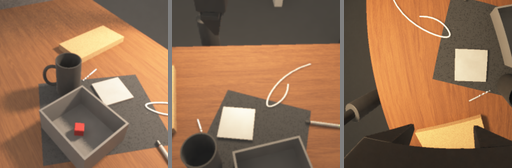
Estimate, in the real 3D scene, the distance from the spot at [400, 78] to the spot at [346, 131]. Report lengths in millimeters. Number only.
1838
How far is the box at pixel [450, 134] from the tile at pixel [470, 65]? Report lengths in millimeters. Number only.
235
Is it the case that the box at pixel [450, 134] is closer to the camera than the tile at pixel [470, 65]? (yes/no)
no
